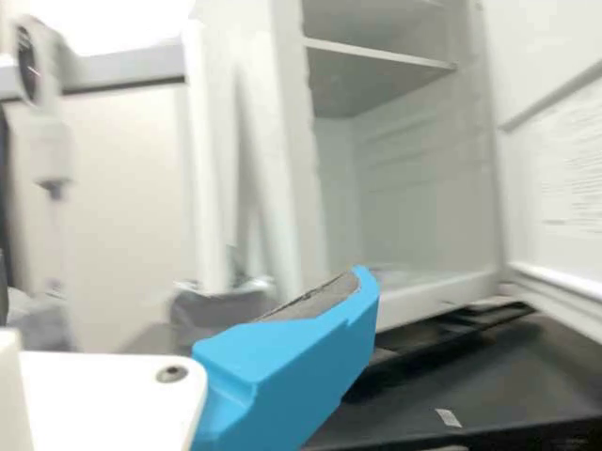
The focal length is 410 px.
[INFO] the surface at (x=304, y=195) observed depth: 15.6 in.
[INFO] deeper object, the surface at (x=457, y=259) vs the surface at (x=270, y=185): The surface at (x=457, y=259).
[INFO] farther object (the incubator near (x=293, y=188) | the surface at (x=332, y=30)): The surface at (x=332, y=30).
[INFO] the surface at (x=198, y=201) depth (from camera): 14.7 in.
